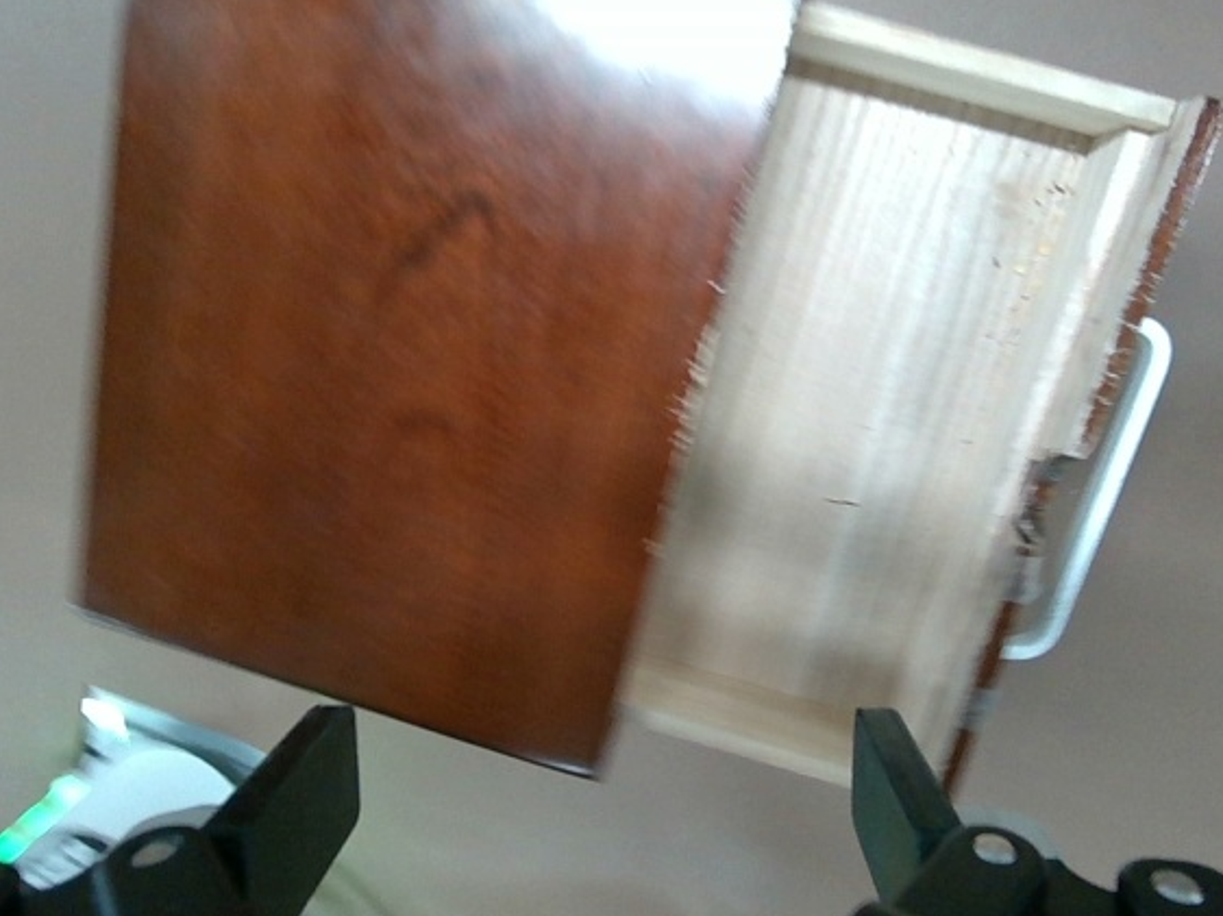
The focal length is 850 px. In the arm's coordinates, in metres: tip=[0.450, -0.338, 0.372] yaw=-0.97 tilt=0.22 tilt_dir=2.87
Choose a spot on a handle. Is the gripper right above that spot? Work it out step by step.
Handle: at (1117, 451)
Where the gripper would land: (728, 426)
Error right in the image ≈ 0.173 m
Error up in the image ≈ -0.004 m
Image right, in the arm's axes = (cos(yaw), sin(yaw)) = (cos(-0.97), sin(-0.97)) = (0.565, -0.825)
Image up, in the arm's axes = (-sin(yaw), cos(yaw)) = (0.825, 0.565)
Move = error right * image right + error up * image up = 0.173 * (0.565, -0.825) + (-0.004) * (0.825, 0.565) = (0.094, -0.145) m
Goal = tip + move = (0.450, -0.338) + (0.094, -0.145) = (0.544, -0.483) m
Length of the move = sqrt(0.094^2 + (-0.145)^2) = 0.173 m
Lined up (within 0.02 m)? 0.173 >= 0.02, so no
